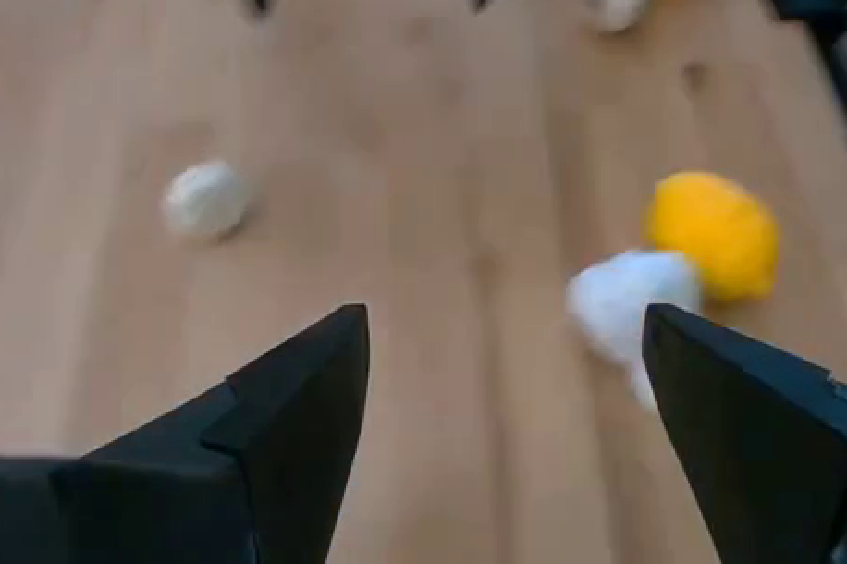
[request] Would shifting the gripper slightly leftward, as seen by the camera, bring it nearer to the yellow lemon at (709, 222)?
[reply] no
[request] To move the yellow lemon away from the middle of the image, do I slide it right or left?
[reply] right
